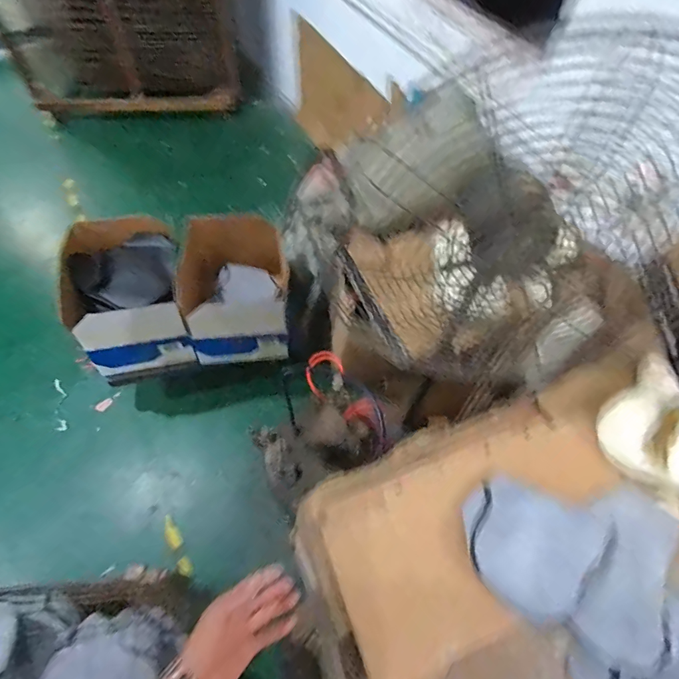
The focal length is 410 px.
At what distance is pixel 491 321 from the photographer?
1095mm

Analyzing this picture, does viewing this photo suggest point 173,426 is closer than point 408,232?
No

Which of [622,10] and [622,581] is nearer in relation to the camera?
[622,581]

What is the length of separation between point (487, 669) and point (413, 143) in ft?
4.362

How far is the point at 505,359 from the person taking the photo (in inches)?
41.35

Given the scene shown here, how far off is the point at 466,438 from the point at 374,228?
2.744 feet

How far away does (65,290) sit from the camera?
1.417 metres

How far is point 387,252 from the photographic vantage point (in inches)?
56.12

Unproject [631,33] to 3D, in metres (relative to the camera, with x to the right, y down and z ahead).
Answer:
(0.772, -0.809, 1.078)

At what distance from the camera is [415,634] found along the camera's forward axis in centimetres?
65.3

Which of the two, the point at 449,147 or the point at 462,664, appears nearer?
the point at 462,664

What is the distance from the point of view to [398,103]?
1842 millimetres

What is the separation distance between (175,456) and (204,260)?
0.766 metres

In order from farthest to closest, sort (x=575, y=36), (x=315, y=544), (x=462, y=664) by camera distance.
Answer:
(x=575, y=36), (x=315, y=544), (x=462, y=664)

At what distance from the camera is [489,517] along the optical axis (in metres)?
0.683

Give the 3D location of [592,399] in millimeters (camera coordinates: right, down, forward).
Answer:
(485, 115, 783)

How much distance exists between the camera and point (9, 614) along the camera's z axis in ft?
3.039

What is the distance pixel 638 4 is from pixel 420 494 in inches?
51.57

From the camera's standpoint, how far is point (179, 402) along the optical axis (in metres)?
1.608

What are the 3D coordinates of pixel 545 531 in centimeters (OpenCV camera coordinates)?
(32.7, 30.4, 64.6)

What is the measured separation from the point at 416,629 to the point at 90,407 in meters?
1.508

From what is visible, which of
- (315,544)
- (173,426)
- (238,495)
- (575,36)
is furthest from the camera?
(173,426)

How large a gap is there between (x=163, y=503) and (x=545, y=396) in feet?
4.295
